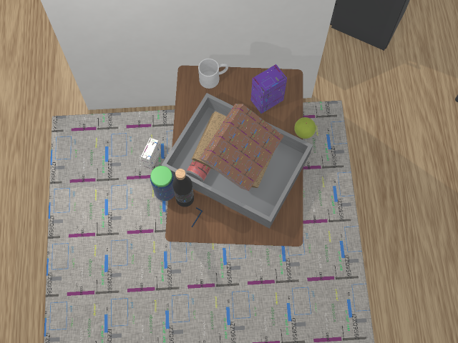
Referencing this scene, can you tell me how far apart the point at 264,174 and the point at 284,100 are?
28.7 cm

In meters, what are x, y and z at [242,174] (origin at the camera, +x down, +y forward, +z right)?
(0.008, 2.116, 0.044)

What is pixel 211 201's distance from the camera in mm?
2219

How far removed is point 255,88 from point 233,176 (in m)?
0.325

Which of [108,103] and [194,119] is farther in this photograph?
[108,103]

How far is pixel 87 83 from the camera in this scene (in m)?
2.859

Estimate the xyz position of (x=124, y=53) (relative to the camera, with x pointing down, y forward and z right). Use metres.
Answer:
(-0.466, 2.654, -0.410)

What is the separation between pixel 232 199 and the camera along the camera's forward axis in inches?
84.36

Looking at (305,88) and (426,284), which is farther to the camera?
(305,88)

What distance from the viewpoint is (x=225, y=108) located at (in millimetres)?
2283

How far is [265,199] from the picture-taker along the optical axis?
221.8cm

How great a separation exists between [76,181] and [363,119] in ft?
4.655

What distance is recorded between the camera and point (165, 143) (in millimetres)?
2294

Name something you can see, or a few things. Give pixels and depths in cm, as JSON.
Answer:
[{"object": "mug", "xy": [210, 73], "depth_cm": 238.6}]

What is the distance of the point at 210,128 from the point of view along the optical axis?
213.2cm

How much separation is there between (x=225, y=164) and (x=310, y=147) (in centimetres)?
30.6

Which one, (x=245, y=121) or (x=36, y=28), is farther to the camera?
(x=36, y=28)

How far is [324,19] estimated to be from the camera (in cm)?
251.9
